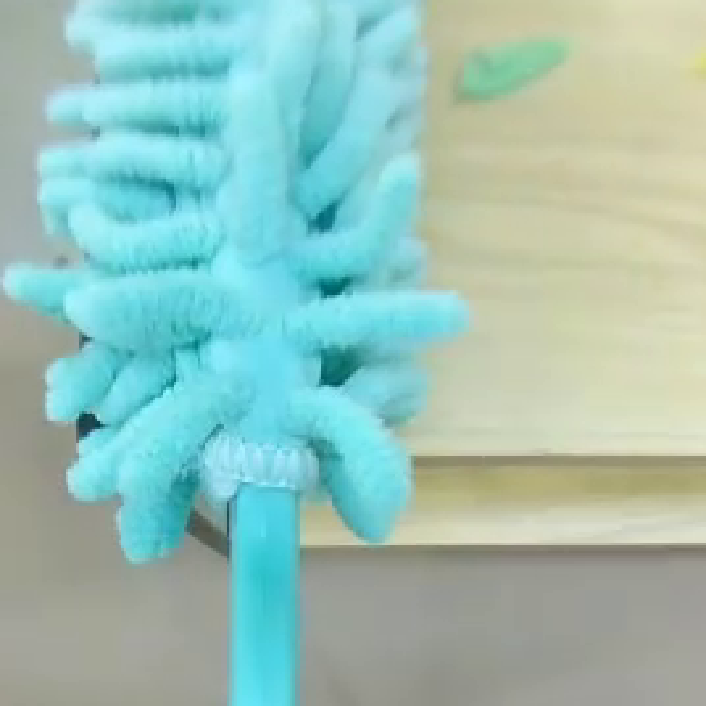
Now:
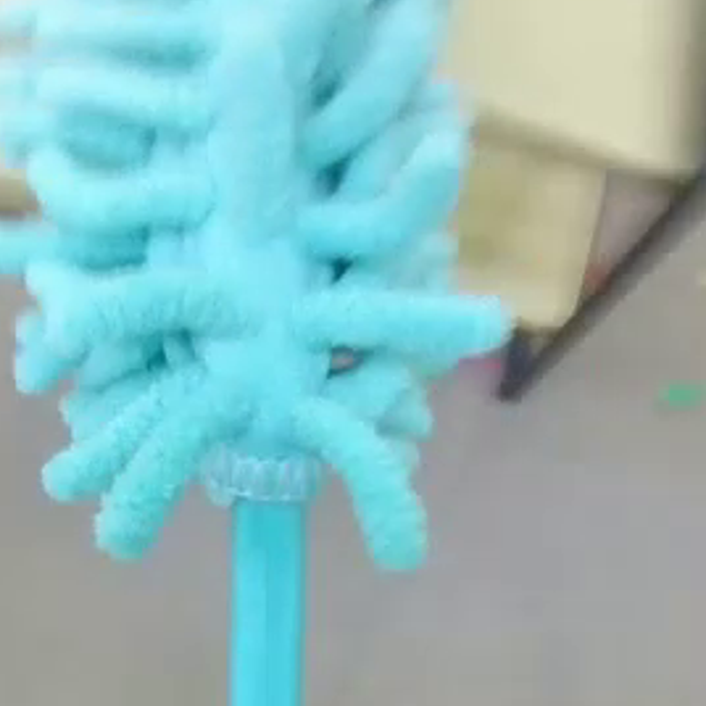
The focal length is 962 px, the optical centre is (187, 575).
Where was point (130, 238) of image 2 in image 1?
moved
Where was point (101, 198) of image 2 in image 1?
moved
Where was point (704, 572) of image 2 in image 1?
out of view
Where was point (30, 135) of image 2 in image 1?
moved
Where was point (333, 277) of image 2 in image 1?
moved
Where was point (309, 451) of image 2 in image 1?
moved
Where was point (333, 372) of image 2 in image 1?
moved
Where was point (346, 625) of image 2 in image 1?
out of view
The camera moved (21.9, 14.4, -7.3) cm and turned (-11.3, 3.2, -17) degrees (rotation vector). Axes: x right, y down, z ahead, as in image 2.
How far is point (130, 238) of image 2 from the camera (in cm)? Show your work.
In image 1: it moved, so can't triangulate
Estimated depth ~ 12.6 cm
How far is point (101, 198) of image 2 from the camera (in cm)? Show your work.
In image 1: it moved, so can't triangulate
Estimated depth ~ 12.0 cm
